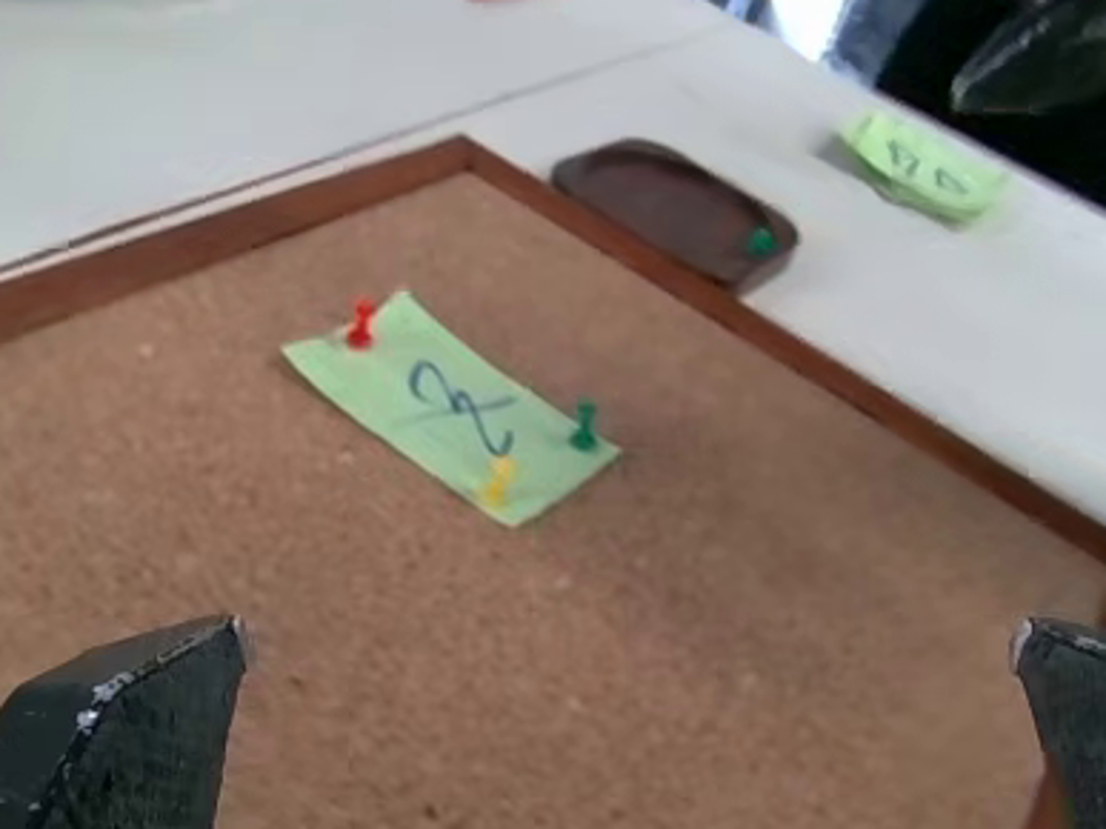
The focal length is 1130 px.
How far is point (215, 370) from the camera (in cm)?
28.2
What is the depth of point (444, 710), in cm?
22.8
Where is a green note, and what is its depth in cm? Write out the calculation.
Position in the image: (921, 170)
Endpoints: (847, 132), (993, 205)
Size in pixels = √((993 − 847)² + (205 − 132)²) = 163 px
True size ≈ 8.4 cm
Depth = focal length × true size / size in pixels = 1130 × 8.4 / 163 = 58.2 cm
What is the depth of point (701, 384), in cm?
35.3
